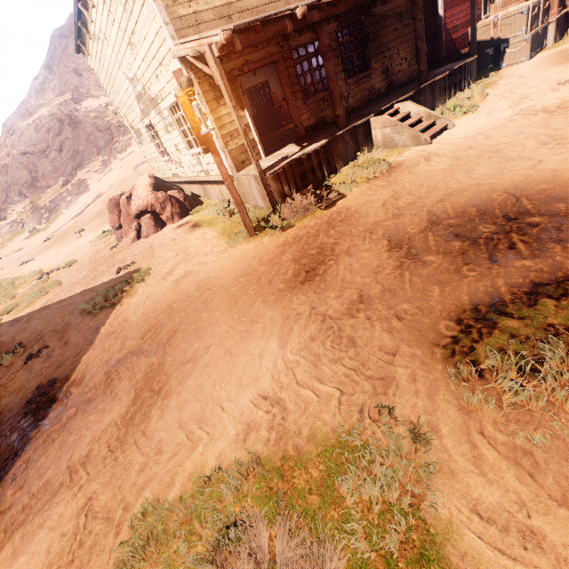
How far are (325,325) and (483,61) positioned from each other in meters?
15.6

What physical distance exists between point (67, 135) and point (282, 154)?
124ft

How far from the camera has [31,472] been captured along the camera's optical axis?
333 cm

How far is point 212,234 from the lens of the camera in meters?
8.05

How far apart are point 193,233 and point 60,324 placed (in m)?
4.12

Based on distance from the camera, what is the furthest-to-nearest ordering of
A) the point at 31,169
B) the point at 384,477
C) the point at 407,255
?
the point at 31,169
the point at 407,255
the point at 384,477

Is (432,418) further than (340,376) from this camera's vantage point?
No

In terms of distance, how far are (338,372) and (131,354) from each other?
137 inches

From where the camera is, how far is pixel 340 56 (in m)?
9.46

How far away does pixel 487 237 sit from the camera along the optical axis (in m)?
3.81

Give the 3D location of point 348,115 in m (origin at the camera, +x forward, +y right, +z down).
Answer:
(9.84, 2.23, -5.86)

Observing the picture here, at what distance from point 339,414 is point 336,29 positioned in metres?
11.4

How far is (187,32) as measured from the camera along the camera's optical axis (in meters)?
6.91

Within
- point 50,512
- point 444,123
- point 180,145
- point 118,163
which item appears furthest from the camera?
point 118,163

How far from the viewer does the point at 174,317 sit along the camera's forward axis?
504cm

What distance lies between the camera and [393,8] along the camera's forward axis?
33.2ft

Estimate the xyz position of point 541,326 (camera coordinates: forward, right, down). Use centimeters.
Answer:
(258, 233, 38)

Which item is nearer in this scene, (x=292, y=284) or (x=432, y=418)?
(x=432, y=418)

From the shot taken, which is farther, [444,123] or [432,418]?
[444,123]

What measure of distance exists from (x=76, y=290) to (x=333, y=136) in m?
8.67

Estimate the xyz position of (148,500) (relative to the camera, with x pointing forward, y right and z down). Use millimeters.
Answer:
(2502, -1200, 1896)

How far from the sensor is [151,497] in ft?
8.46

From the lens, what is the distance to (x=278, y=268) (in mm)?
5145
